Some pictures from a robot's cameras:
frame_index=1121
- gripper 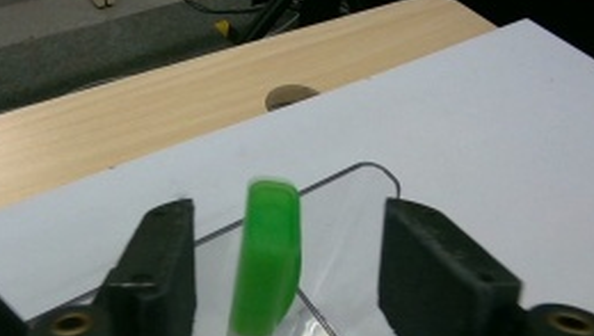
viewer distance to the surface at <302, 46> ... 44.1 cm
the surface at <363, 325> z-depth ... 24.2 cm
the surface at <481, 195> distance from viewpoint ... 32.0 cm
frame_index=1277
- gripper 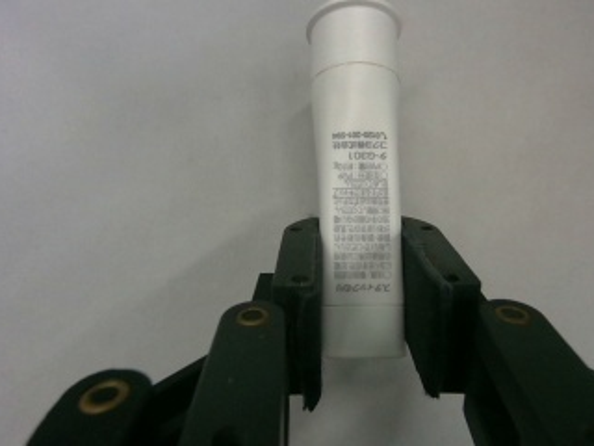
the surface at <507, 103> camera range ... 14.1 cm
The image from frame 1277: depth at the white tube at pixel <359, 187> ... 8.1 cm
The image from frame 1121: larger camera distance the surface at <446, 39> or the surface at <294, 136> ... The surface at <446, 39>
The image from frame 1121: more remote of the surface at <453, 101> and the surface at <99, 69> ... The surface at <99, 69>
